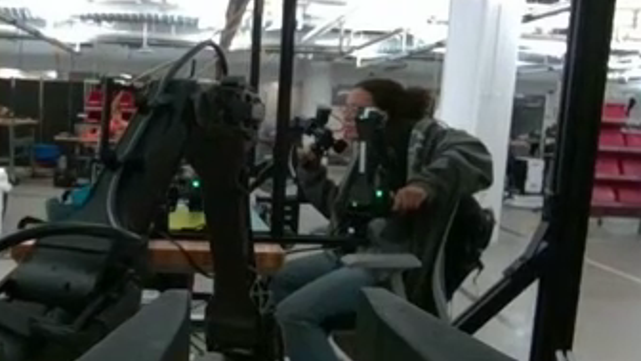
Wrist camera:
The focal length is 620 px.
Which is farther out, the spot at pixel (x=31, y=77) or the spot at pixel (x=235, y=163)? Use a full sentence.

When the spot at pixel (x=31, y=77) and the spot at pixel (x=235, y=163) are compared by camera distance, the farther is the spot at pixel (x=31, y=77).

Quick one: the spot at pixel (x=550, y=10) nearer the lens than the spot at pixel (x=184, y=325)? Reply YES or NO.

NO

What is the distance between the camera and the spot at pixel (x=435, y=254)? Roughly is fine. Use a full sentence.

Looking through the camera, the spot at pixel (x=435, y=254) is about 7 feet away.

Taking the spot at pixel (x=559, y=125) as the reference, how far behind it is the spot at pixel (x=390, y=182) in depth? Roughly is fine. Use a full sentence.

The depth gap between the spot at pixel (x=559, y=125) and the farther spot at pixel (x=390, y=182) is 4 feet.

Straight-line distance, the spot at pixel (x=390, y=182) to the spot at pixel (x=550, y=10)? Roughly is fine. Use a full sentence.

From the spot at pixel (x=390, y=182) to the spot at pixel (x=550, y=10) it is 13 feet.

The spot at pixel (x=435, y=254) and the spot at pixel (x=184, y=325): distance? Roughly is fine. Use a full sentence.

The vector from the spot at pixel (x=435, y=254) to the spot at pixel (x=184, y=325) has a length of 6 feet.

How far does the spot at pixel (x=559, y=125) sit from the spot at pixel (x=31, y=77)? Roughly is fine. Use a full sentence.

Taking depth into account, the spot at pixel (x=31, y=77) and the spot at pixel (x=559, y=125) are 17 feet apart.

